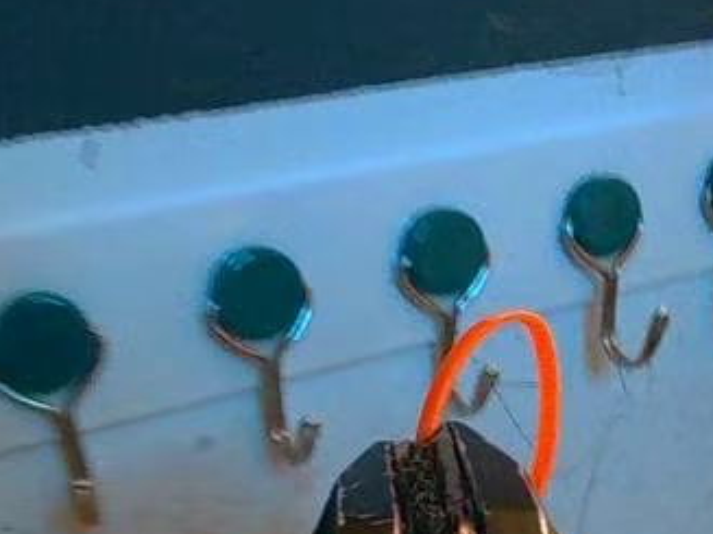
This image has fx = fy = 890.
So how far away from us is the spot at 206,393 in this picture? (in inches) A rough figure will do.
6 in.
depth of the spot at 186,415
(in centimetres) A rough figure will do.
16 cm.
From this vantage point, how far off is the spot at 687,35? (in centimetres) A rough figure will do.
20 cm.
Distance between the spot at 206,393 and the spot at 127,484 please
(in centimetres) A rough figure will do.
2 cm.
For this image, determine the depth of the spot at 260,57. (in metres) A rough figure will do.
0.16 m.
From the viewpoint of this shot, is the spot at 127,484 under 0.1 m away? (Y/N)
N.
